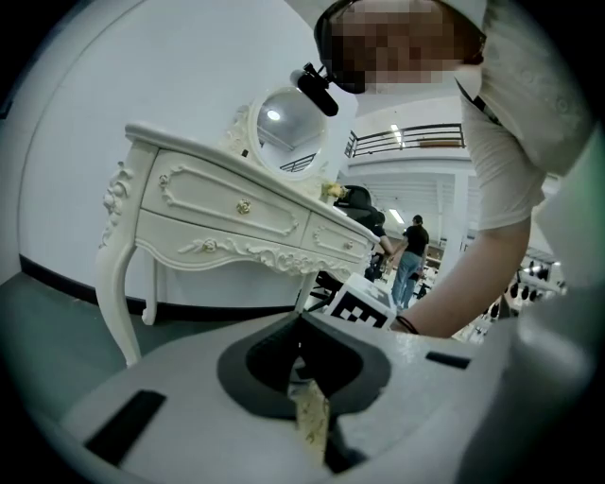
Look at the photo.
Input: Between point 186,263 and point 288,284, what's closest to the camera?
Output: Point 186,263.
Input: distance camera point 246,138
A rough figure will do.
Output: 566 mm.
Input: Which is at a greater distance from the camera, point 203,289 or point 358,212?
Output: Point 358,212.
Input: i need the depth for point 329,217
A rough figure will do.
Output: 456 mm.
